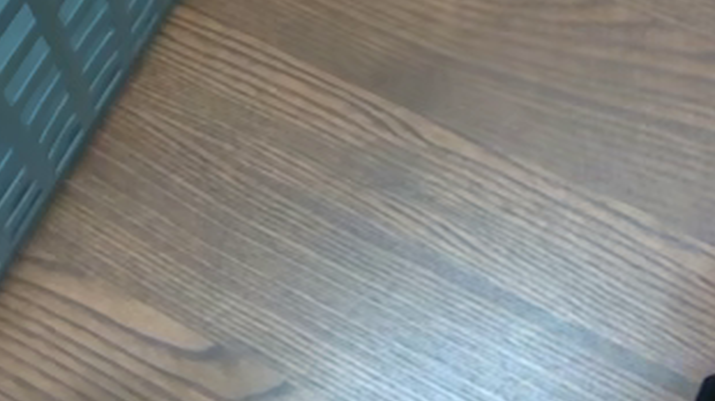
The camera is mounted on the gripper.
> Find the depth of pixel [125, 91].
40.8cm
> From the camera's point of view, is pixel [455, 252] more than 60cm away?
no
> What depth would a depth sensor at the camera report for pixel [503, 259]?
40.3cm
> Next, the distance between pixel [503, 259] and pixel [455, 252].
2.5cm
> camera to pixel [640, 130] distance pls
43.3cm
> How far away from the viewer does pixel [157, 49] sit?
41.8cm
